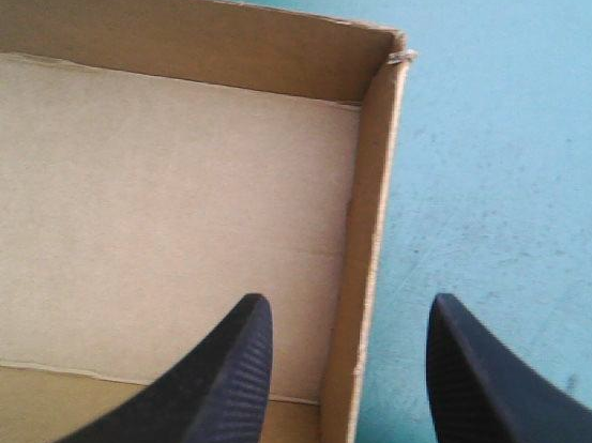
Query: whats the distance to the box seen at <196, 144> from the gripper fingers
(Unit: inches) Just the number.
Result: 8.1
